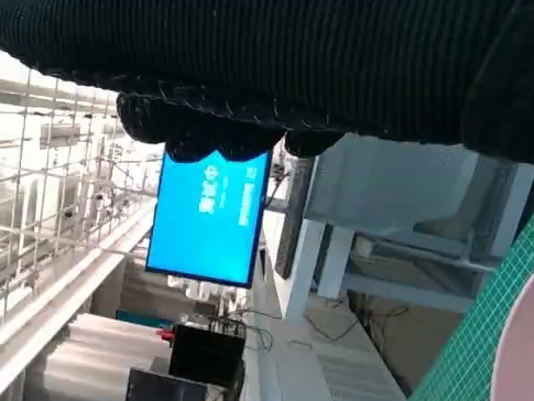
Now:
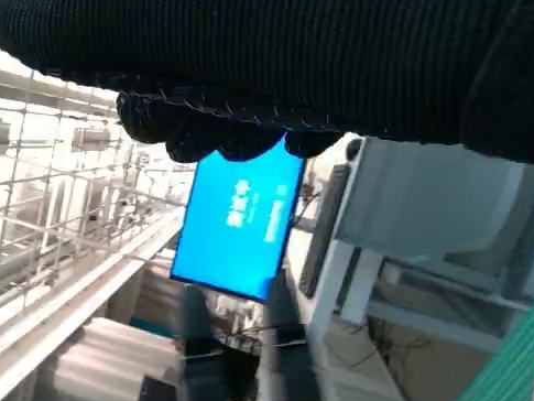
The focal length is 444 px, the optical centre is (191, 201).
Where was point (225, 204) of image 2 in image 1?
[195, 191]
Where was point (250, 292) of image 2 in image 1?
[228, 277]
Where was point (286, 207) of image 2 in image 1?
[257, 189]
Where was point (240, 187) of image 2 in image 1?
[209, 173]
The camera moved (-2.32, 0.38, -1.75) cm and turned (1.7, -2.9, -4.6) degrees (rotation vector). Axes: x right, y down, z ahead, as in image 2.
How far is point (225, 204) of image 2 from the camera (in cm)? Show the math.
Same point in image 1: (195, 191)
Lens distortion: small
Without the rotation = (195, 191) rotated by (-1.7, 2.9, 4.6) degrees = (218, 205)
Parallax in x = 218 - 225 = -7 px, too small to triangulate
Depth by eye ≈ 142.5 cm
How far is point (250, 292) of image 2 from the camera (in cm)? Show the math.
Same point in image 1: (228, 277)
Lens distortion: small
Without the rotation = (228, 277) rotated by (-1.7, 2.9, 4.6) degrees = (244, 295)
Parallax in x = 244 - 250 = -6 px, too small to triangulate
Depth by eye ≈ 138.5 cm
